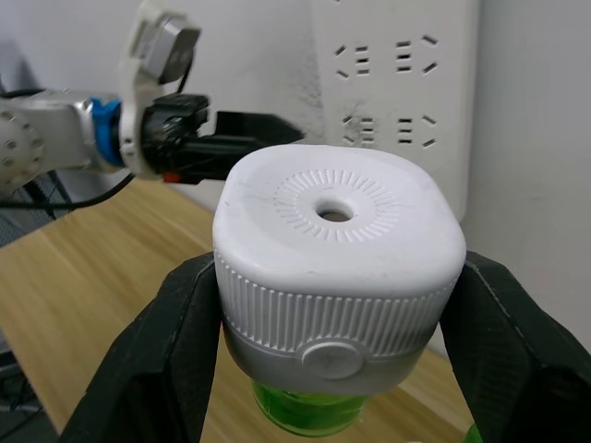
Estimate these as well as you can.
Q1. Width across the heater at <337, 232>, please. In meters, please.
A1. roughly 0.051 meters

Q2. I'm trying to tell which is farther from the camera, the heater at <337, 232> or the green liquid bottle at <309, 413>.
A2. the green liquid bottle

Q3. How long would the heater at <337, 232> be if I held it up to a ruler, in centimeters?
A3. roughly 8.3 centimeters

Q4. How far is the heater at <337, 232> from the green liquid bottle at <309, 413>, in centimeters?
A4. roughly 5.6 centimeters

